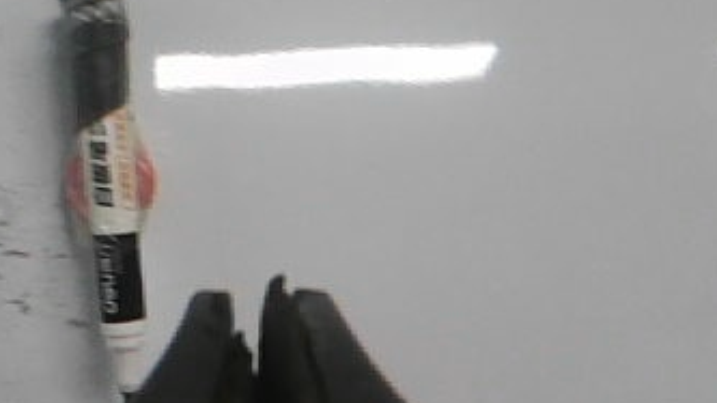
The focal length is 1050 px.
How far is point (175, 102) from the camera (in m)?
0.360
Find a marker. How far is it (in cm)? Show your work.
Location: (108, 184)
Opposite edges: (67, 190), (151, 187)
Span in the image = √((151 − 67)² + (190 − 187)²) = 84 px
Physical span ≈ 2.7 cm
Depth = focal length × physical span ÷ span in the image = 1050 × 2.7 ÷ 84 = 33.8 cm
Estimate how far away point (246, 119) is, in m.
0.364
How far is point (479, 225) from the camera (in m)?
0.377
